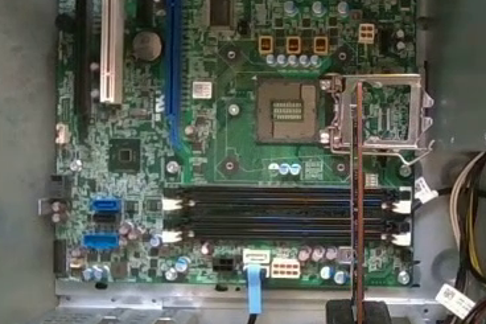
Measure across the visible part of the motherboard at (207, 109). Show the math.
Physical size ≈ 24.4 cm
Edge pixels: (59, 100), (421, 123)
Size in the image = √((421 − 59)² + (123 − 100)²) = 363 px
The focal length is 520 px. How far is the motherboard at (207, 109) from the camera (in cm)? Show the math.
Distance from the camera = focal length × physical size ÷ size in the image = 520 × 24.4 ÷ 363 = 35.0 cm
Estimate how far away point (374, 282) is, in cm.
35.3
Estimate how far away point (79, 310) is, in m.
0.356
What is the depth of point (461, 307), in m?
0.324
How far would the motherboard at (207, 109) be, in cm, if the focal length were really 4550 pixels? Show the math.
Distance from the camera = focal length × physical size ÷ size in the image = 4550 × 24.4 ÷ 363 = 305.8 cm
